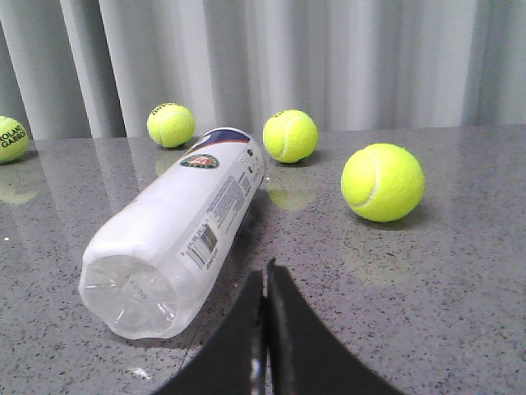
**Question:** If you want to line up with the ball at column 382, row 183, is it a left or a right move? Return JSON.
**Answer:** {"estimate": "right"}

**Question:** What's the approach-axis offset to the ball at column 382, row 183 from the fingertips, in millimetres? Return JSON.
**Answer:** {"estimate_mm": 198}

